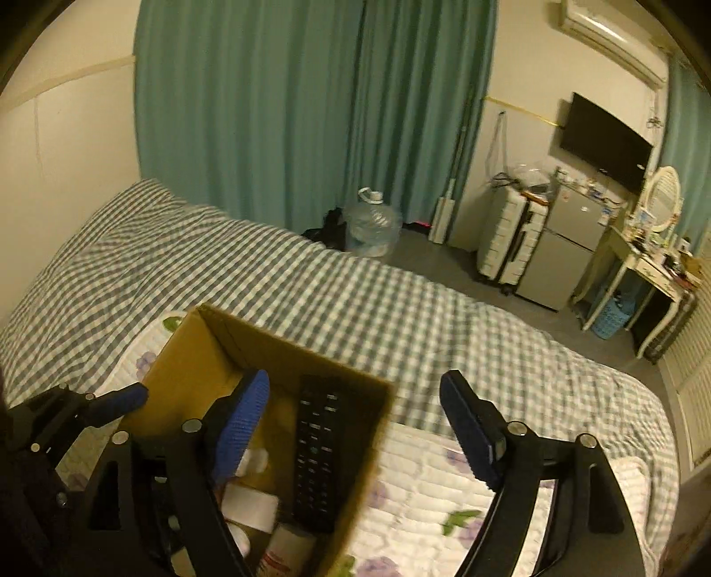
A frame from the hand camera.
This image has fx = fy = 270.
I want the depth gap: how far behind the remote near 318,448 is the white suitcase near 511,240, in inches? Roughly 47.0 inches.
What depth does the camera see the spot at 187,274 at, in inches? Roughly 14.1 inches.
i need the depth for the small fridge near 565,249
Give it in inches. Roughly 49.3 inches.
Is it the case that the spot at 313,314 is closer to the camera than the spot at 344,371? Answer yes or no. No.
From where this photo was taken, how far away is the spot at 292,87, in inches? Roughly 41.3 inches.
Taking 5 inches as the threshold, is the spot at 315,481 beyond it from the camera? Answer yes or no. Yes.
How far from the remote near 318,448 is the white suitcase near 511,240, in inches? Roughly 62.0 inches.
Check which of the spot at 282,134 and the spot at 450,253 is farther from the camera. The spot at 450,253.
